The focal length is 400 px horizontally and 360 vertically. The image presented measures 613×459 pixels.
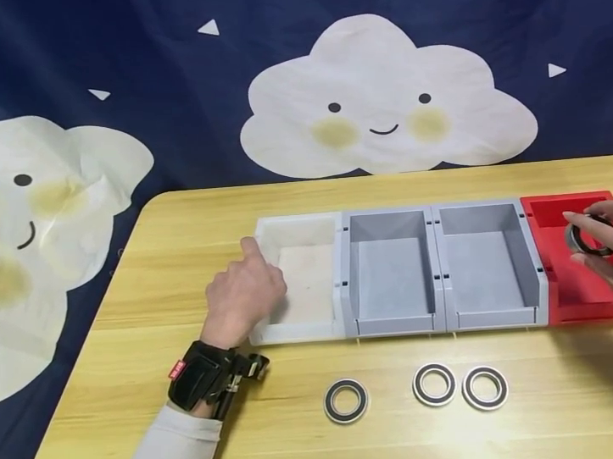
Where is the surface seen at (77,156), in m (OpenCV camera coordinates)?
(-0.326, -0.121, 0.656)

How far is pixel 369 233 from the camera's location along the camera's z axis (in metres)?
0.58

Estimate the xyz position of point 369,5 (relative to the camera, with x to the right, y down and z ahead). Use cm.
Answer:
(7.2, -29.5, 45.1)

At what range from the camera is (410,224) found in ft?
1.82

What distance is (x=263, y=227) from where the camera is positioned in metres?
0.57

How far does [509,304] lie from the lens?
48.7 cm

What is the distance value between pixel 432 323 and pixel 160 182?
0.55 meters

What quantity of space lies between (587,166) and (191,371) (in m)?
0.65

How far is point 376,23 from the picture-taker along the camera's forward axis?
470mm

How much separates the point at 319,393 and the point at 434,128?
1.449 feet

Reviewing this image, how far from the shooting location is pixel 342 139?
626 mm

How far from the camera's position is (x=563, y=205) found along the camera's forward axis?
476 mm

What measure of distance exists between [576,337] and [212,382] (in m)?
0.42

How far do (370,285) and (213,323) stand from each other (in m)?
0.21

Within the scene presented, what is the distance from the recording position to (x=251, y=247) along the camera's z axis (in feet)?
1.78

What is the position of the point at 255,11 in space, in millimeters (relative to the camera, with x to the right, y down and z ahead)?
(-59, -284, 473)

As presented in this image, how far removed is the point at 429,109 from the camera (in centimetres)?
56.4

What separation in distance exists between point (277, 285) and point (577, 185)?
472mm
